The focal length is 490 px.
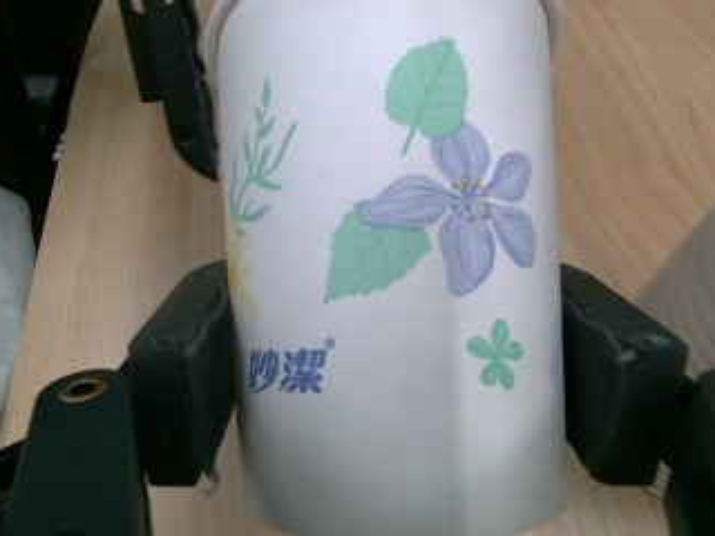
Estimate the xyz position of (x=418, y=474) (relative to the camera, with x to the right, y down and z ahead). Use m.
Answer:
(0.008, 0.028, 0.067)

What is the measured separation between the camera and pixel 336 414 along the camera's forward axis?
6.8 cm

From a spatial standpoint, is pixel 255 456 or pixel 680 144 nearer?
pixel 255 456

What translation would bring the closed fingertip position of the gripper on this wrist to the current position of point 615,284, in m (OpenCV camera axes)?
(0.105, 0.001, 0.098)

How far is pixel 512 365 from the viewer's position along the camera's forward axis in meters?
0.070

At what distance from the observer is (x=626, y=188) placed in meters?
0.237

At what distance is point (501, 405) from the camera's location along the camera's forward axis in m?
0.070

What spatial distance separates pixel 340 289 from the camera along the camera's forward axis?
68mm

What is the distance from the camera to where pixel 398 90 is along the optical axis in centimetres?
6.7

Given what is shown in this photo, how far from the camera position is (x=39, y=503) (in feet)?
0.156

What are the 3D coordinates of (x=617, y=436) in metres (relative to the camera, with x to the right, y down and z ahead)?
(0.037, 0.024, 0.070)

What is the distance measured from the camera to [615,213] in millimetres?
230

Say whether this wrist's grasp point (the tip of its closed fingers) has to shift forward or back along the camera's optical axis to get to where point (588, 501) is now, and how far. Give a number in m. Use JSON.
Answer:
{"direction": "forward", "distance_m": 0.054}

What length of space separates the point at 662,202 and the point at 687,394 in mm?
197

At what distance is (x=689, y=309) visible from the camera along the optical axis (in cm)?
11.8

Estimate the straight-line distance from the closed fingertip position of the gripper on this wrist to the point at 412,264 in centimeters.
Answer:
4.6

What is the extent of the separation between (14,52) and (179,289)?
0.352 m

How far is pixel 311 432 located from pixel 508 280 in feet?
0.117

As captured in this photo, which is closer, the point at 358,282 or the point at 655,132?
the point at 358,282

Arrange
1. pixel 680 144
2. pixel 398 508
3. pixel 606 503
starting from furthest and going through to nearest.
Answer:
1. pixel 680 144
2. pixel 606 503
3. pixel 398 508

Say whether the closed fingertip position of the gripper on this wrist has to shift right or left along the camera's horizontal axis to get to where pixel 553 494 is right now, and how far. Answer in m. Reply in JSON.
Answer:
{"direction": "right", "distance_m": 0.025}

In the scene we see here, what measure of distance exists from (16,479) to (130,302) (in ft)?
0.613

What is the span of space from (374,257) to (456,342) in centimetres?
1.6

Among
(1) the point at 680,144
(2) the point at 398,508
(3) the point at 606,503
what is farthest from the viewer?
(1) the point at 680,144

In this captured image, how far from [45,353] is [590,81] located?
0.317m

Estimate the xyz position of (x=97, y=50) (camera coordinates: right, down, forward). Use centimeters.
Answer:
(-18.5, -15.5, 33.7)
